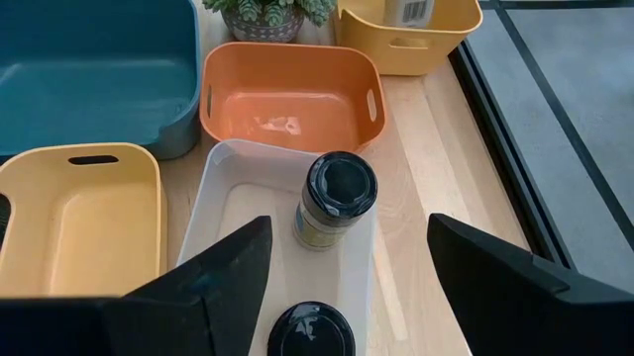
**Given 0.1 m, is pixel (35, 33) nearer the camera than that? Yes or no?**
no

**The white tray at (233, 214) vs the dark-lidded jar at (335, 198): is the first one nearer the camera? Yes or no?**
no

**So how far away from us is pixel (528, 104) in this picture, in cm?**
about 150 cm

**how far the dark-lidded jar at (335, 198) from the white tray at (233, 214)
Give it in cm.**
about 13 cm

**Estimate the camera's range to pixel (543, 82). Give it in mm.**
about 1581 mm

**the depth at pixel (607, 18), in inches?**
about 74 in

